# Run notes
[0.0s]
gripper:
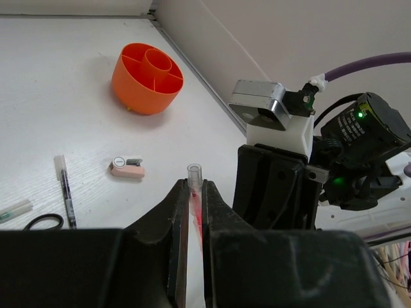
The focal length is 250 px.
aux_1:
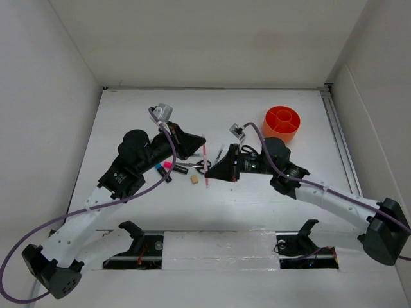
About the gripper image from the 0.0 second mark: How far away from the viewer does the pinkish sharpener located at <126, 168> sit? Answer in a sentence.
The estimated depth of the pinkish sharpener located at <126, 168> from the camera is 47.5 cm.
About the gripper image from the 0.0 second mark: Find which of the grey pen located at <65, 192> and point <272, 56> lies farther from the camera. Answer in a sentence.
Of the grey pen located at <65, 192> and point <272, 56>, the camera is farther from point <272, 56>.
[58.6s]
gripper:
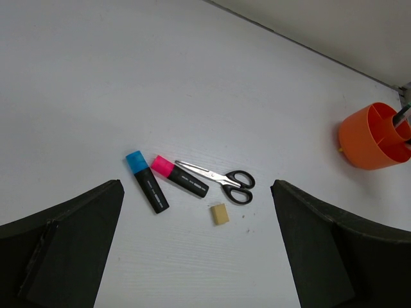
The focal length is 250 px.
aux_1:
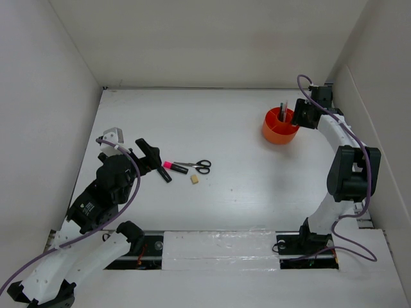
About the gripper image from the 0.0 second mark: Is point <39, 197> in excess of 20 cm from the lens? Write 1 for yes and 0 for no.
1
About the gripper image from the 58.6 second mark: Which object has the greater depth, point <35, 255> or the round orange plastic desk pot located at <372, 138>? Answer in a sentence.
Of point <35, 255> and the round orange plastic desk pot located at <372, 138>, the camera is farther from the round orange plastic desk pot located at <372, 138>.
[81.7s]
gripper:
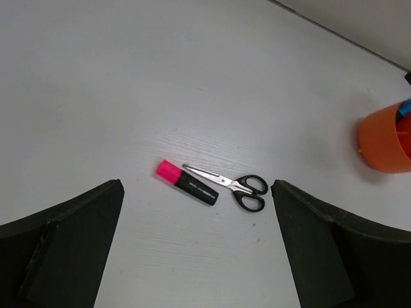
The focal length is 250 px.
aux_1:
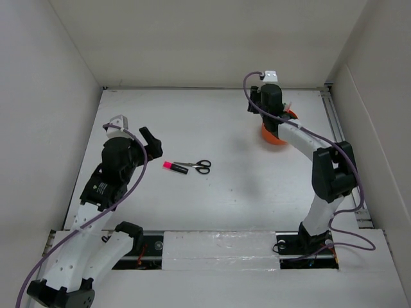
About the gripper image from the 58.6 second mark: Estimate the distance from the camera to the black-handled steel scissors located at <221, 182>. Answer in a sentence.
The black-handled steel scissors located at <221, 182> are at a depth of 45.7 cm.
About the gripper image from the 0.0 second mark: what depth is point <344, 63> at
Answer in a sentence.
The depth at point <344, 63> is 63.4 cm.
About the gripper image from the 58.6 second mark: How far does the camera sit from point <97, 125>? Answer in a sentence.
The estimated depth of point <97, 125> from the camera is 40.5 cm.
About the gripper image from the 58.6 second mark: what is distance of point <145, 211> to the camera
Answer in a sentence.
The depth at point <145, 211> is 39.4 cm.
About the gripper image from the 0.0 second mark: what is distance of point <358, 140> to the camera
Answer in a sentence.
Along the camera's viewing axis, point <358, 140> is 23.0 cm out.
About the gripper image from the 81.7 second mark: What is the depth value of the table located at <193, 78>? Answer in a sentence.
The range from the camera to the table located at <193, 78> is 44.0 cm.
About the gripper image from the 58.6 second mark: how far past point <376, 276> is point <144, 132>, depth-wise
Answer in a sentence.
The depth offset of point <144, 132> relative to point <376, 276> is 37.1 cm.
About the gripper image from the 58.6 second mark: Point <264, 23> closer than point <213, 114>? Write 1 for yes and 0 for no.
0
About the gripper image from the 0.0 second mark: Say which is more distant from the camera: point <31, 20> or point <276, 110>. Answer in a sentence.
Seen from the camera, of point <31, 20> and point <276, 110> the further one is point <31, 20>.
